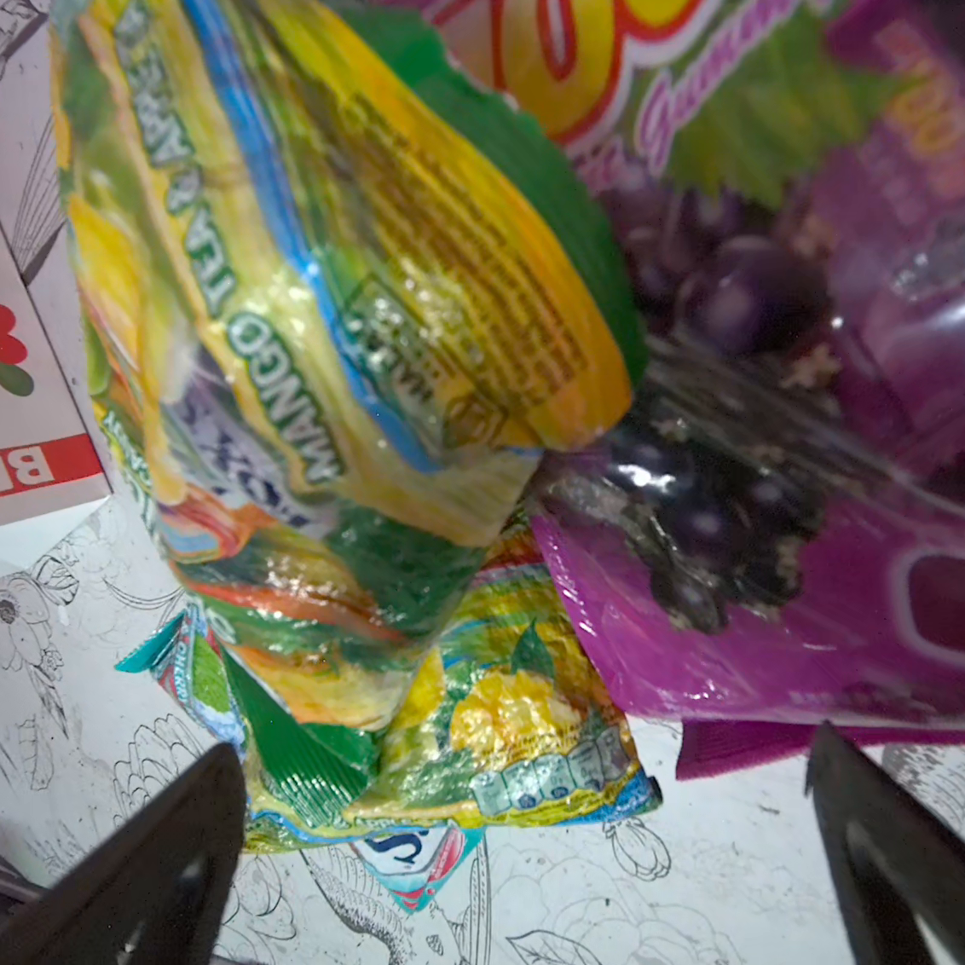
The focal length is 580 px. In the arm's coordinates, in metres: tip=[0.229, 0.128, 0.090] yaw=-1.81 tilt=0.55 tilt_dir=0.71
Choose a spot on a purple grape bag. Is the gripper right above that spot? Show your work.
Purple grape bag: pixel (962, 481)
Going straight down, the gripper lands at: (615, 655)
Offset right in the picture: about 0.054 m
Offset up in the picture: about 0.051 m
Picture right, in the arm's axes = (cos(yaw), sin(yaw)) = (cos(-1.81), sin(-1.81)) = (-0.237, -0.972)
Picture up, in the arm's axes = (-sin(yaw), cos(yaw)) = (0.972, -0.237)
Move = offset right * picture right + offset up * picture up = 0.054 * (-0.237, -0.972) + 0.051 * (0.972, -0.237) = (0.037, -0.065) m
Goal = tip + move = (0.229, 0.128) + (0.037, -0.065) = (0.266, 0.063) m
Distance to move = sqrt(0.037^2 + (-0.065)^2) = 0.075 m
Lined up (within 0.02 m)? 0.075 >= 0.02, so no
